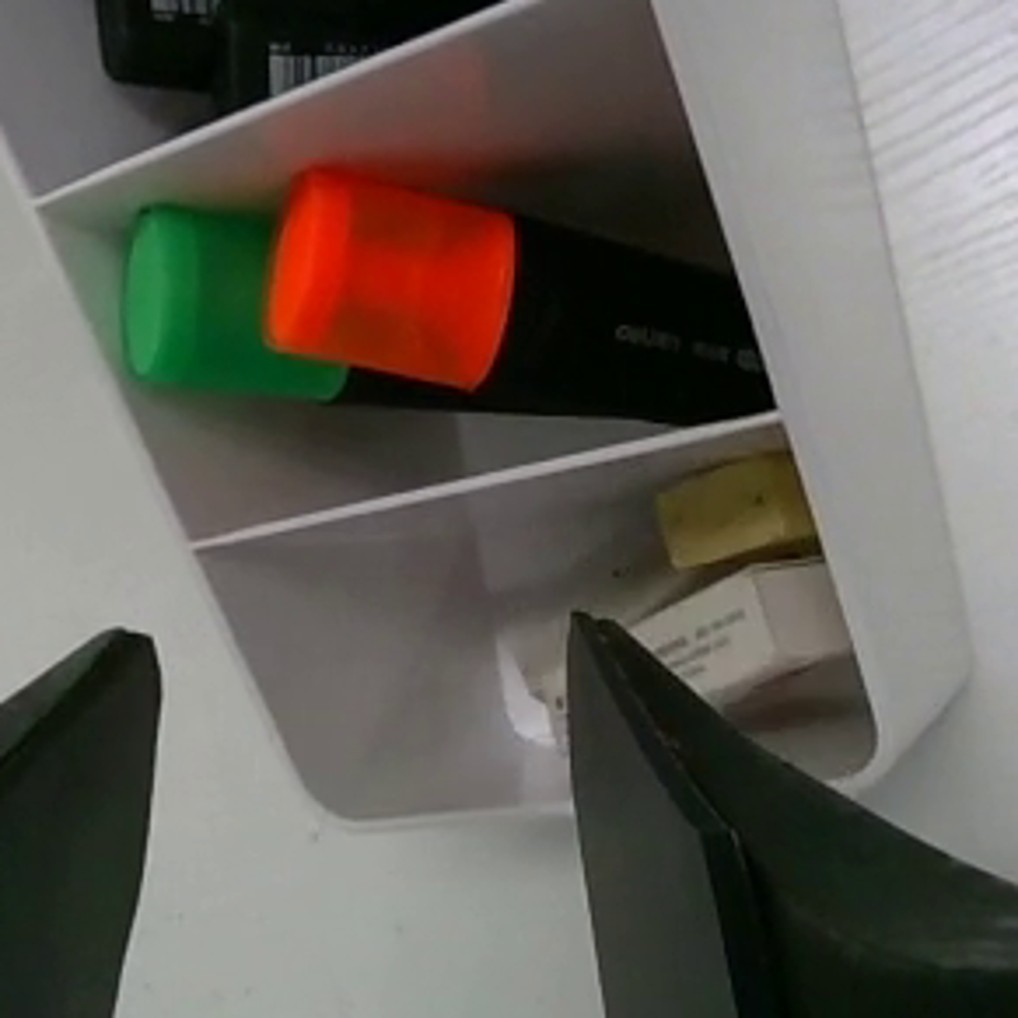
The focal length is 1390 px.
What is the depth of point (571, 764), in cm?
14.0
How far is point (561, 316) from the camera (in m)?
0.206
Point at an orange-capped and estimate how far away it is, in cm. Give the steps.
Position in the image: (390, 281)
Edge pixels: (278, 253), (507, 303)
Size in pixels = sqrt((507 - 278)^2 + (303 - 253)^2) = 234 px
Physical size ≈ 3.4 cm
Distance from the camera = focal length * physical size / size in pixels = 1390 * 3.4 / 234 = 20.2 cm
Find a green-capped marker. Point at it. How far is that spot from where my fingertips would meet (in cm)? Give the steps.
Where the fingertips would meet: at (360, 654), depth ≈ 14.9 cm
Green-capped marker: at (197, 274), depth ≈ 19.6 cm
Ahead = object depth - fingertip depth = 19.6 - 14.9 = 4.7 cm
Right of the fingertips ≈ -2.5 cm
Down from the fingertips ≈ -4.8 cm
Total distance = sqrt(ahead^2 + right^2 + down^2) = sqrt(4.7^2 + (-2.5)^2 + (-4.8)^2) = 7.2 cm
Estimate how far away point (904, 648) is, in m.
0.187
